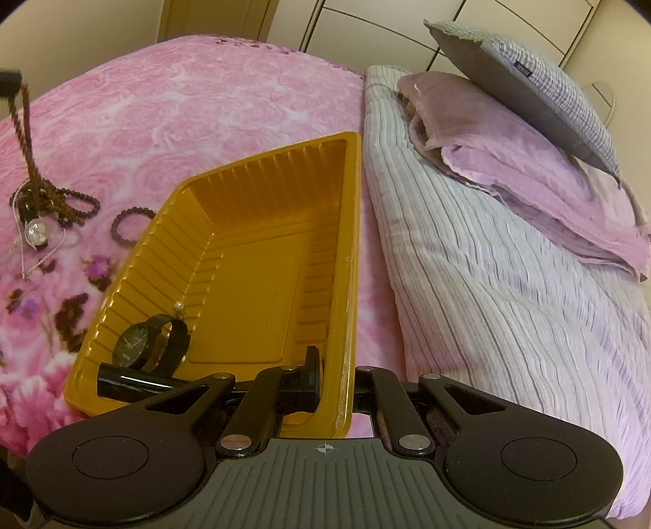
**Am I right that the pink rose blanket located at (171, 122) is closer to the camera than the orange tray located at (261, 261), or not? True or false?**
false

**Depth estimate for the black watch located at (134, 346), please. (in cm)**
18.7

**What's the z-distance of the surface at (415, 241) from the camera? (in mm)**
299

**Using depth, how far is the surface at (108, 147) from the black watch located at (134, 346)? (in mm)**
367

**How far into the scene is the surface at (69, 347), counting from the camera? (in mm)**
185

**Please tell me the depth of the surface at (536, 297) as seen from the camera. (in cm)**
25.9

